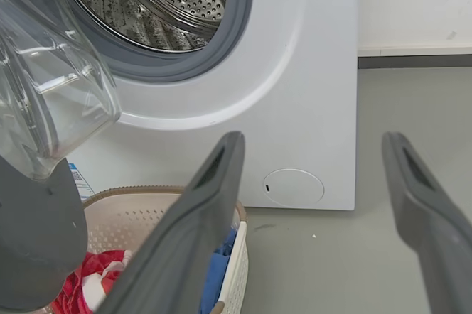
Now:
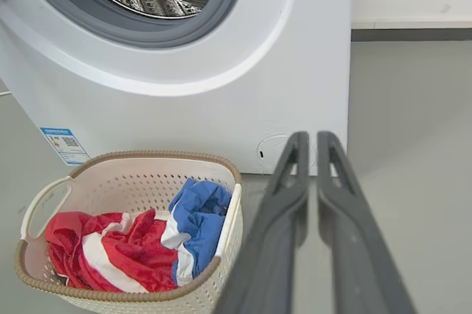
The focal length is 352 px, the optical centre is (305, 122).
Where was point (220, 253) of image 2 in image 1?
[223, 298]
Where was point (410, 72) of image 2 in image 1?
[418, 99]
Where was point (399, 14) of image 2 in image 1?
[405, 41]
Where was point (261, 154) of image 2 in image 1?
[267, 188]
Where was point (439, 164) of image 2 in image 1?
[451, 195]
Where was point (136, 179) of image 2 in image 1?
[139, 214]
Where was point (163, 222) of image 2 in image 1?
hidden
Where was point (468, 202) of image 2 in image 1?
out of view
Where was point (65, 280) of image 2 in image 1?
out of view
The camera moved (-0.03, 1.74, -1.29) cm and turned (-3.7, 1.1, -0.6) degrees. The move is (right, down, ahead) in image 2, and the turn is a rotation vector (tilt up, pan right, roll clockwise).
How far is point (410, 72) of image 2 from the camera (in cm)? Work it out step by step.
Match in image 1: (418, 99)
Lens distortion: small
With the camera's turn undone = (418, 99) rotated by (3.7, -1.1, 0.6) degrees = (412, 77)
Disparity in y = 77 - 72 = 5 px, too small to triangulate
Estimated depth ≈ 100.6 cm
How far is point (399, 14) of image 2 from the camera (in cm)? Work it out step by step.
Match in image 1: (405, 41)
Lens distortion: small
With the camera's turn undone = (405, 41) rotated by (3.7, -1.1, 0.6) degrees = (400, 18)
Disparity in y = 18 - 14 = 4 px, too small to triangulate
Estimated depth ≈ 107.7 cm
